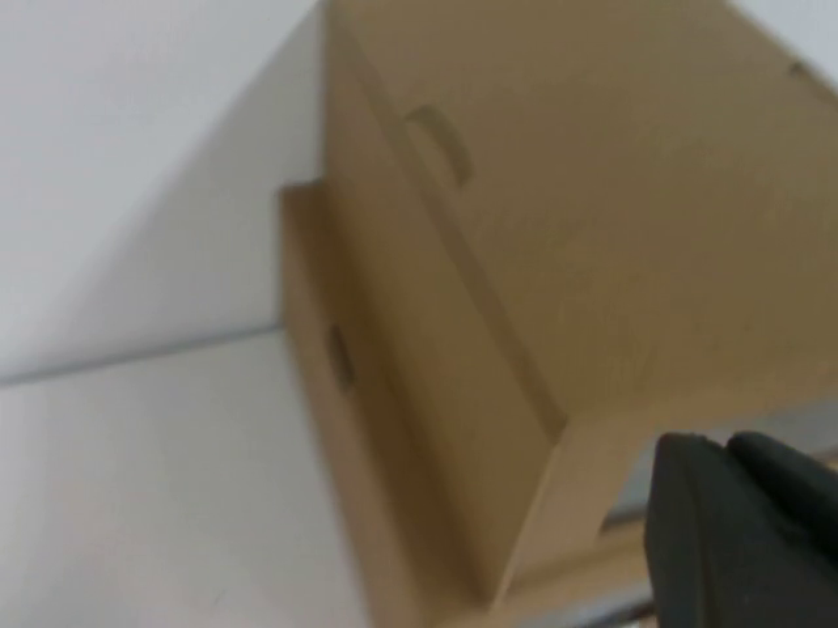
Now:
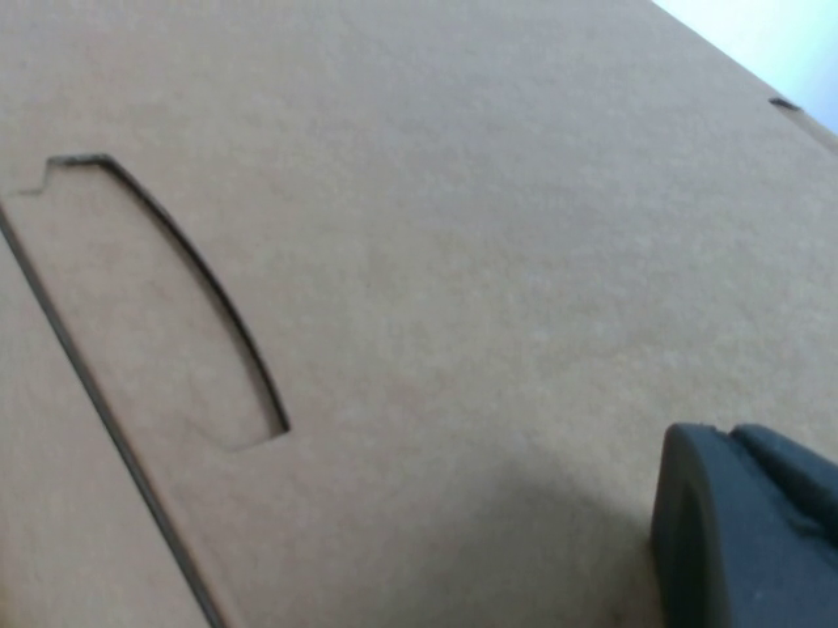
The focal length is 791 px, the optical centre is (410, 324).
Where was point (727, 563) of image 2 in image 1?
on the gripper
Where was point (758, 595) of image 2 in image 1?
on the gripper
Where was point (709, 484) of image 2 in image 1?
on the gripper
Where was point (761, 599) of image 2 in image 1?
on the gripper
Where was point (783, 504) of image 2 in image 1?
on the gripper
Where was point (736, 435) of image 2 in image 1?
on the gripper
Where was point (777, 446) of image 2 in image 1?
on the gripper
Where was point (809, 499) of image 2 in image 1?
on the gripper
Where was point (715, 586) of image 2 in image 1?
on the gripper
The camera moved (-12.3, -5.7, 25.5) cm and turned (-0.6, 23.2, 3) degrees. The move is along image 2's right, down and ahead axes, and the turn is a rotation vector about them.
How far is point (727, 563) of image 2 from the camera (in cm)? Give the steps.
Same point in image 1: it moves with the camera, so can't triangulate
Estimated depth ≈ 7.3 cm
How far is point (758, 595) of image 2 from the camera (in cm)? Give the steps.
Same point in image 1: it moves with the camera, so can't triangulate
Estimated depth ≈ 6.6 cm
